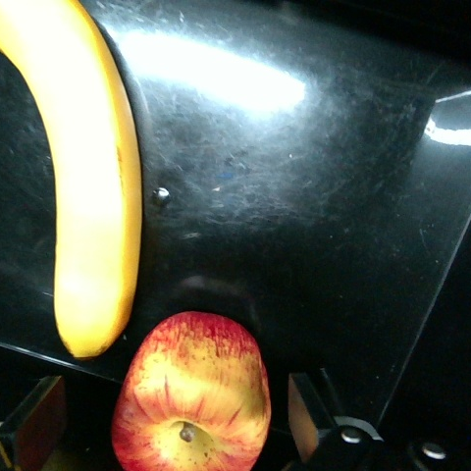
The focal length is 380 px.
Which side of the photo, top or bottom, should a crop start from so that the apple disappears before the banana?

bottom

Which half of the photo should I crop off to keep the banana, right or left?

right

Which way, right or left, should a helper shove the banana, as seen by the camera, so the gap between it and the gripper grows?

left

